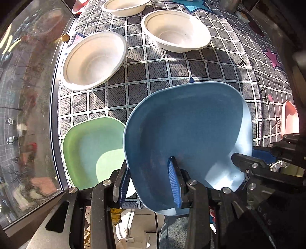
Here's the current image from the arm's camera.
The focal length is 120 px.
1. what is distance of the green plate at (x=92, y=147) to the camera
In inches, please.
~7.5 inches
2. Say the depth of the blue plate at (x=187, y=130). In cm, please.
~11.6 centimeters
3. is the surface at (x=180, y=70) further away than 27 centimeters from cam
nope
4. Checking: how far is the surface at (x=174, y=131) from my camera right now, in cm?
~11.6 centimeters
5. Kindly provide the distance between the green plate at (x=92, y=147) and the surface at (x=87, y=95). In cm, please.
~9.5 centimeters
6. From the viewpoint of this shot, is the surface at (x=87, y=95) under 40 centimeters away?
yep
